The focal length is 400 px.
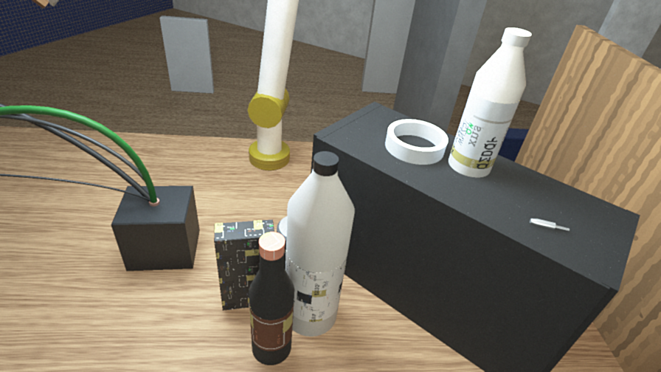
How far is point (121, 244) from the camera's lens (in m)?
0.663

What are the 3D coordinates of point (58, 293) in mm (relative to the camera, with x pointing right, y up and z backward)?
(-443, -175, -660)

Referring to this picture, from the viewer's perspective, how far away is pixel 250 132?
7.403 ft

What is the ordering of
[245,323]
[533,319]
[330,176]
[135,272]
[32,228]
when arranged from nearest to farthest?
[330,176]
[533,319]
[245,323]
[135,272]
[32,228]

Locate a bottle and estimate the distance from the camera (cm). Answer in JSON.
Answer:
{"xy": [318, 246], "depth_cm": 51.3}

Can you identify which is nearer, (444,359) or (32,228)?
(444,359)

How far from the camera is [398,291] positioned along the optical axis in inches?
26.23

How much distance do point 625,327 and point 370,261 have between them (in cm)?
52.3

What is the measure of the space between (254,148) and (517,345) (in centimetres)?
68.3

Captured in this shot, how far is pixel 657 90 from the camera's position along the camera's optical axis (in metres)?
0.723

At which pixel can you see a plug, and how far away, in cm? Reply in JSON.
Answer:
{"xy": [547, 224], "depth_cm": 50.4}

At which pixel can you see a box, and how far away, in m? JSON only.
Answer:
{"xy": [238, 259], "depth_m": 0.594}

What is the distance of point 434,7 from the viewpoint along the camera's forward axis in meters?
1.603

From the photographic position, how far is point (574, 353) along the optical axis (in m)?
0.658

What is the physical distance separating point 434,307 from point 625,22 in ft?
6.621

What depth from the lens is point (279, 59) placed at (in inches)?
32.32

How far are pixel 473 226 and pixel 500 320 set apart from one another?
14.7 centimetres

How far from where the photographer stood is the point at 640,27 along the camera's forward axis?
1.929 metres

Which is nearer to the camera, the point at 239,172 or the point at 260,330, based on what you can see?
the point at 260,330

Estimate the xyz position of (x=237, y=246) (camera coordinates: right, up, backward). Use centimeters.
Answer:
(-13.3, -8.7, -57.7)
